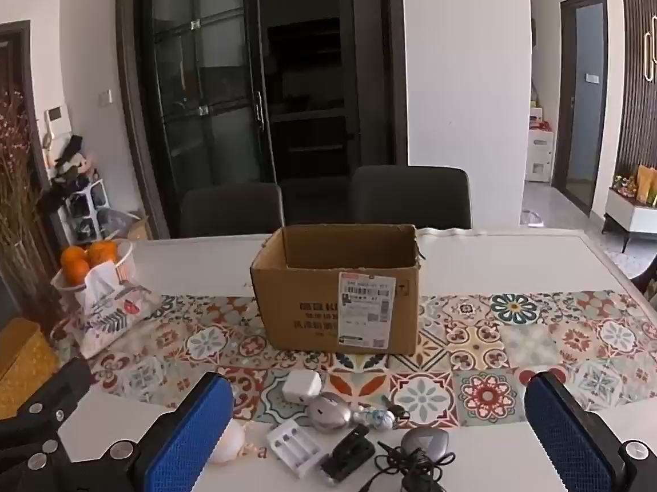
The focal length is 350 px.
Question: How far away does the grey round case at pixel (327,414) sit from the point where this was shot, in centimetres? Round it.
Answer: 41cm.

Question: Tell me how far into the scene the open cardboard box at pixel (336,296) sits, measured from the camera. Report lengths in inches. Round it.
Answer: 19in.

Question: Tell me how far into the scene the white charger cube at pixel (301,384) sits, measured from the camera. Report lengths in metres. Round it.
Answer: 0.45m.

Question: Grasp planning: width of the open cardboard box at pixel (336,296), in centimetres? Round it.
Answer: 23cm.

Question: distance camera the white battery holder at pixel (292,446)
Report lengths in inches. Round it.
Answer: 15in.

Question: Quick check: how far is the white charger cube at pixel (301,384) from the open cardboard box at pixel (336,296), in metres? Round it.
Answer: 0.13m.

